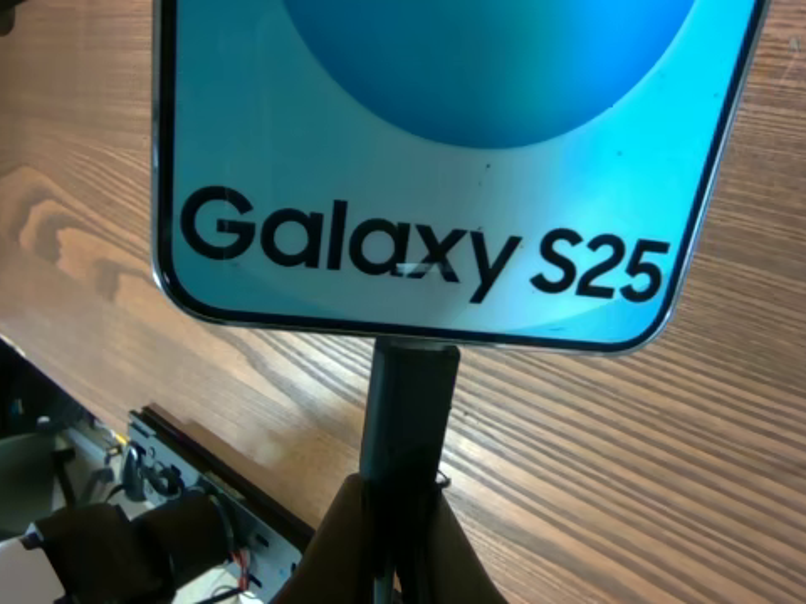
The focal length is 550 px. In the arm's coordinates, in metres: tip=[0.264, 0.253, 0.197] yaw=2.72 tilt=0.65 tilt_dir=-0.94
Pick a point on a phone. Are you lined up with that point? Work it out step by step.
Phone: pixel (437, 158)
Spot straight below the gripper: (629, 330)
Error right in the image ≈ 0.017 m, ignoring height (the point only appears left of the landing spot because of the viewpoint)
Error up in the image ≈ 0.055 m
Image right, in the arm's axes = (cos(yaw), sin(yaw)) = (cos(2.72), sin(2.72)) = (-0.912, 0.409)
Image up, in the arm's axes = (-sin(yaw), cos(yaw)) = (-0.409, -0.912)
Move = error right × image right + error up × image up = 0.017 × (-0.912, 0.409) + 0.055 × (-0.409, -0.912) = (-0.038, -0.043) m
New position = tip + move = (0.264, 0.253) + (-0.038, -0.043) = (0.226, 0.210) m
Distance to move = √((-0.038)² + (-0.043)²) = 0.057 m
Lined up (within 0.02 m)? 0.057 ≥ 0.02, so no
